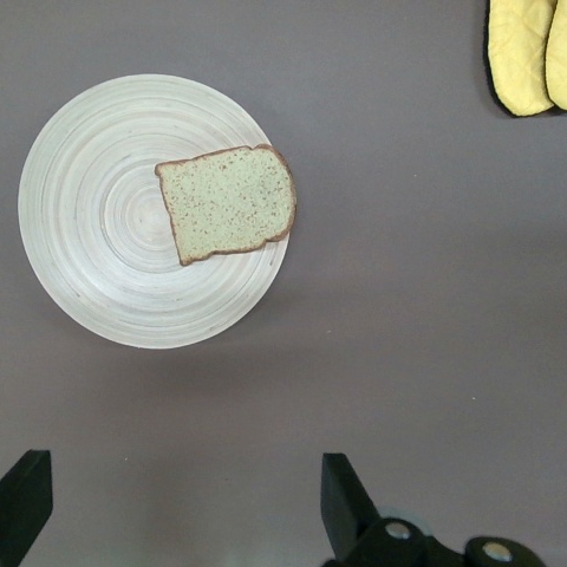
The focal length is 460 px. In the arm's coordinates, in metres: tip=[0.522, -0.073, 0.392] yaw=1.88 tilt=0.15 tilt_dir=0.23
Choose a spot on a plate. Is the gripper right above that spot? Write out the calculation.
Plate: pixel (93, 219)
Going straight down, the gripper lands at: (212, 267)
Error right in the picture ≈ -0.135 m
Error up in the picture ≈ 0.058 m
Picture right, in the arm's axes = (cos(yaw), sin(yaw)) = (cos(1.88), sin(1.88)) = (-0.304, 0.953)
Picture up, in the arm's axes = (-sin(yaw), cos(yaw)) = (-0.953, -0.304)
Move = error right × picture right + error up × picture up = -0.135 × (-0.304, 0.953) + 0.058 × (-0.953, -0.304) = (-0.014, -0.146) m
Target = tip + move = (0.522, -0.073) + (-0.014, -0.146) = (0.508, -0.219) m
Length of the move = √((-0.014)² + (-0.146)²) = 0.147 m
Lined up (within 0.02 m)? 0.147 ≥ 0.02, so no
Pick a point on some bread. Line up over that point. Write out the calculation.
Bread: pixel (228, 197)
Going straight down, the gripper lands at: (212, 267)
Error right in the picture ≈ 0.020 m
Error up in the picture ≈ 0.080 m
Picture right, in the arm's axes = (cos(yaw), sin(yaw)) = (cos(1.88), sin(1.88)) = (-0.304, 0.953)
Picture up, in the arm's axes = (-sin(yaw), cos(yaw)) = (-0.953, -0.304)
Move = error right × picture right + error up × picture up = 0.020 × (-0.304, 0.953) + 0.080 × (-0.953, -0.304) = (-0.082, -0.005) m
Target = tip + move = (0.522, -0.073) + (-0.082, -0.005) = (0.440, -0.078) m
Length of the move = √((-0.082)² + (-0.005)²) = 0.082 m
Lined up to begin with (within 0.02 m)? 0.082 ≥ 0.02, so no
